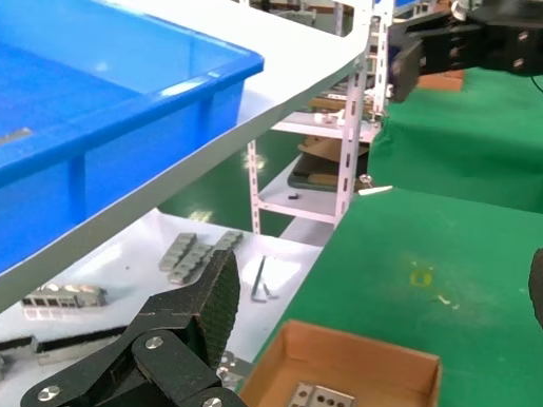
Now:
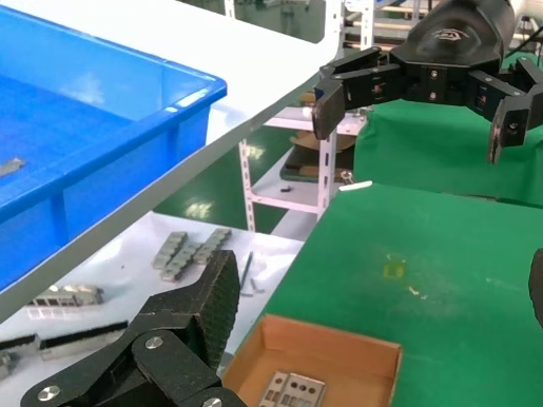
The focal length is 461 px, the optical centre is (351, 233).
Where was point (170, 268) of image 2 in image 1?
[178, 270]
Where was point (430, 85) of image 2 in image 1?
[517, 50]
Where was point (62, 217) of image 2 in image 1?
[82, 186]
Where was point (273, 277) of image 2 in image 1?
[290, 283]
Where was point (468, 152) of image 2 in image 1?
[486, 162]
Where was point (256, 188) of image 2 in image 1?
[263, 194]
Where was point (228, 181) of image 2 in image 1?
[230, 189]
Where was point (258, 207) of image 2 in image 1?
[265, 213]
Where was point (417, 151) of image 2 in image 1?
[432, 159]
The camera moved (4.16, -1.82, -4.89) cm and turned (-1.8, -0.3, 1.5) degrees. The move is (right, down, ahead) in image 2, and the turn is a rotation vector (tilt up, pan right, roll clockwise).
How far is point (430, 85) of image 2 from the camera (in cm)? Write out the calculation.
Same point in image 1: (517, 50)
Lens distortion: small
Corrected for the turn = (517, 50) rotated by (1.8, 0.3, -1.5) degrees = (517, 28)
Shift in x = 517 − 430 = 87 px
Pixels from centre = 517 − 351 = 166 px
Depth = (focal length × move right − pixels from centre × move ahead) / shift = (461 × 4.16 − 166 × (-4.89)) / 87 = (1917.76 − (-811.74)) / 87 = 2729.5 / 87 = 31.4 cm
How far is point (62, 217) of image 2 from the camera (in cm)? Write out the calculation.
Same point in image 1: (82, 186)
Lens distortion: small
Corrected for the turn = (82, 186) rotated by (1.8, 0.3, -1.5) degrees = (83, 179)
Shift in y = 179 − 217 = -38 px
Pixels from centre = 179 − 233 = -54 px
Depth = (focal length × move down − pixels from centre × move ahead) / shift = (461 × (-1.82) − (-54) × (-4.89)) / (-38) = (-839.02 − 264.06) / (-38) = -1103.08 / (-38) = 29.0 cm
